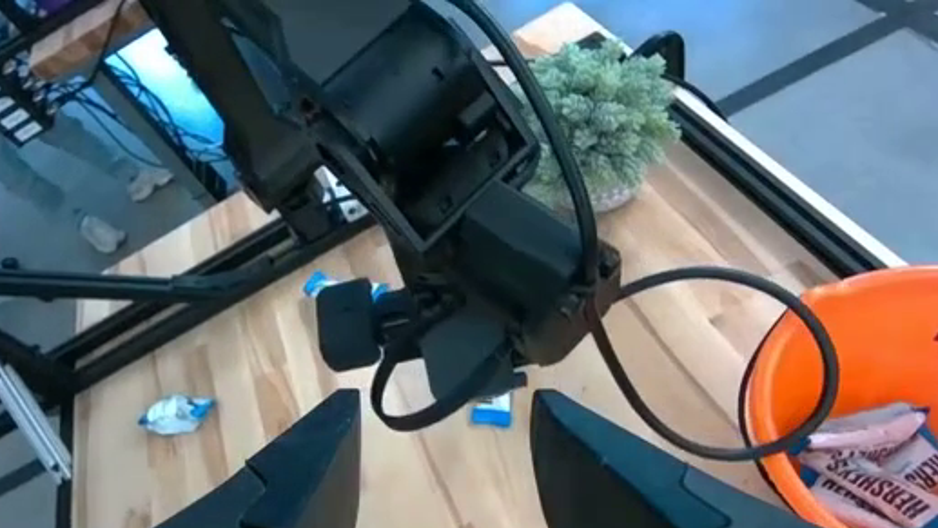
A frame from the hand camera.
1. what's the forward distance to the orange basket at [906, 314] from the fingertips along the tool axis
0.210 metres
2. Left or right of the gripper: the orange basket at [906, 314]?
Right
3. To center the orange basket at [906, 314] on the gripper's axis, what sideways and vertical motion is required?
0.267 metres to the right, 0.053 metres down
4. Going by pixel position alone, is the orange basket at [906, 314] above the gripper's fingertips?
Yes
